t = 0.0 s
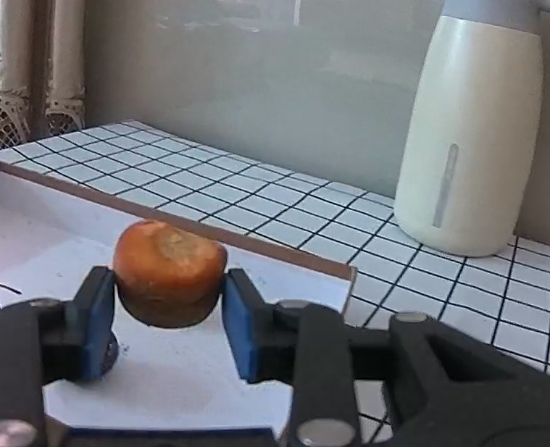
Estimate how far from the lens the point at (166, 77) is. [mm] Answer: From the lens, the point at (166, 77) is about 760 millimeters away.
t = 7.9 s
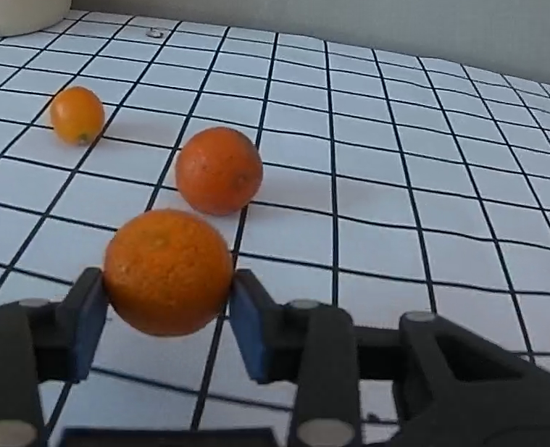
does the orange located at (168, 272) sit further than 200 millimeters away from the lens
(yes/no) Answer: no
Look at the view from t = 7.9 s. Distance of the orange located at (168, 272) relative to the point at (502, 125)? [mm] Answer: Measured point to point, the point at (502, 125) and the orange located at (168, 272) are 366 millimeters apart.
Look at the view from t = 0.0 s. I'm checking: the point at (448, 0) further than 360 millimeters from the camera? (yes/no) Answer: yes
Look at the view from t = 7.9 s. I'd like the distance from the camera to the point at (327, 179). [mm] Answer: The camera sees the point at (327, 179) at a depth of 313 millimeters.
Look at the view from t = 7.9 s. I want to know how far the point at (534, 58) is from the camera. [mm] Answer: The estimated depth of the point at (534, 58) from the camera is 510 millimeters.
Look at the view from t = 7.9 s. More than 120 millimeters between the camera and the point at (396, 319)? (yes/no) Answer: yes
